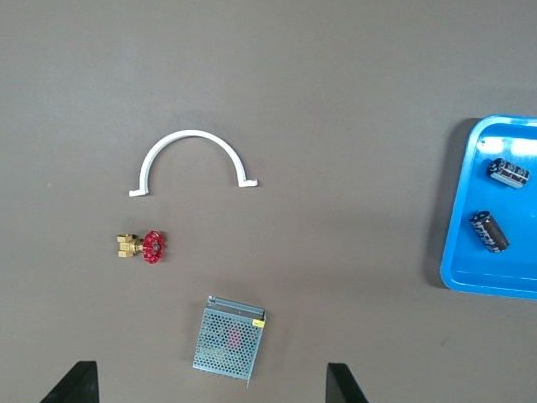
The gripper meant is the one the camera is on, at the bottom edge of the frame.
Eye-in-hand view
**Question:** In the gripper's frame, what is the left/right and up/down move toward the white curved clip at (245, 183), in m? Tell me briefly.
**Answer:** It's 0.023 m right and 0.107 m up.

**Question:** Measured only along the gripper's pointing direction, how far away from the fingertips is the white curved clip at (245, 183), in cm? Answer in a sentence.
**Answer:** Depth-wise, along the approach, the white curved clip at (245, 183) lies in front of the fingers by 43.5 cm.

